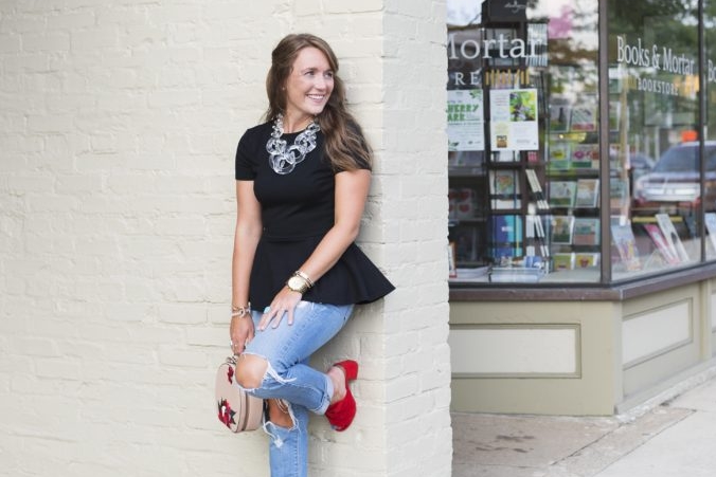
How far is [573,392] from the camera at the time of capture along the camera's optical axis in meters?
7.61

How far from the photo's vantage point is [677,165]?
9.05 metres

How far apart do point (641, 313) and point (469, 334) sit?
1113 millimetres

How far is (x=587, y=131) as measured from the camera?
793 centimetres

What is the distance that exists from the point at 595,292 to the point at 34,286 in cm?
338

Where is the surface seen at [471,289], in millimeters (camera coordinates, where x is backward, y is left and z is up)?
(-7793, -662, -295)

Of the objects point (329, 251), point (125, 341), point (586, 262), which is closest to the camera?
point (329, 251)

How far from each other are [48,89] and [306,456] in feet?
6.14

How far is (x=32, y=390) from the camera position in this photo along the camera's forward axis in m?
5.60

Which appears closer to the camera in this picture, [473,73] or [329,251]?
[329,251]

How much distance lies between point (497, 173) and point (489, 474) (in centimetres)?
239

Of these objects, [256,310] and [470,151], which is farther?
[470,151]

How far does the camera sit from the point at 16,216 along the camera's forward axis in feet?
18.3

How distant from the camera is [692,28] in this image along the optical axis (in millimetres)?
9165

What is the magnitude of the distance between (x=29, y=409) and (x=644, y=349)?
4.00m

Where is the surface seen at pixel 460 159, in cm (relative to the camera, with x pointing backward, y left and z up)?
(-810, -62, 48)

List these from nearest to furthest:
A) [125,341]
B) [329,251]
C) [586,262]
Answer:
1. [329,251]
2. [125,341]
3. [586,262]

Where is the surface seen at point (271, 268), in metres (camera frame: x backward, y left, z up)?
(-4.67, 0.30, -0.10)

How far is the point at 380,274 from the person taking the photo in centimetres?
472

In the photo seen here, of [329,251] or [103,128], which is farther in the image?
[103,128]

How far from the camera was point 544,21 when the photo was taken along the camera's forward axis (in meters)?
8.12

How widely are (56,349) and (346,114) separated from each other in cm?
170

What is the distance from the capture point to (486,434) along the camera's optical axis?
714cm
